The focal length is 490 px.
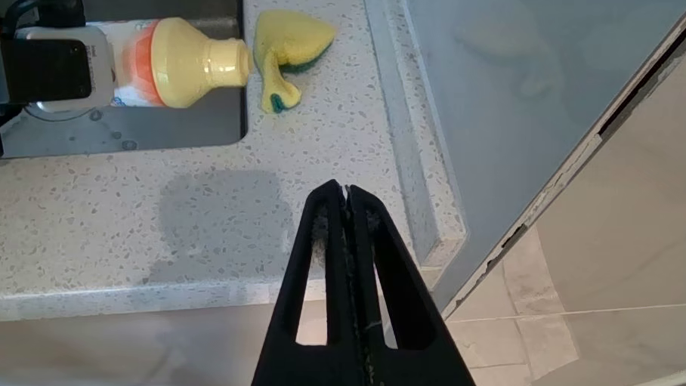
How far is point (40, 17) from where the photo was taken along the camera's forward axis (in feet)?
0.812

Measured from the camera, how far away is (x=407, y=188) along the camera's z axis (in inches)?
11.91

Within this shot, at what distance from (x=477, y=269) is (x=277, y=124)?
0.533 feet

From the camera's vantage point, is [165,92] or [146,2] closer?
[165,92]

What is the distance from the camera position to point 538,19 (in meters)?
0.185

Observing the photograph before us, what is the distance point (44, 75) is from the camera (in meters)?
0.226

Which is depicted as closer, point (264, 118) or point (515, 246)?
point (515, 246)

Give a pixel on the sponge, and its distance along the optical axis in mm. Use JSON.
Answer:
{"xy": [288, 52], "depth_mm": 340}

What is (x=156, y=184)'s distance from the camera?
0.996 ft

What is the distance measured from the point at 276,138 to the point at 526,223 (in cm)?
17.3

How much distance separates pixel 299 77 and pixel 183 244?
0.485 ft

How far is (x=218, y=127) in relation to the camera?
33.9cm

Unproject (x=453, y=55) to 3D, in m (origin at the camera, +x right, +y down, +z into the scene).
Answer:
(0.056, -0.070, 0.259)

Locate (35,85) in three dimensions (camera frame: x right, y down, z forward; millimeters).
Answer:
(-148, -52, 223)

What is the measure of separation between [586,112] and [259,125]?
0.712ft

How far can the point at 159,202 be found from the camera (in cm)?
29.7

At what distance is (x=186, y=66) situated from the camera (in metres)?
0.262

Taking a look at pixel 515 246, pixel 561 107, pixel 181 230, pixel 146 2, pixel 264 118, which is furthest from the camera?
pixel 146 2
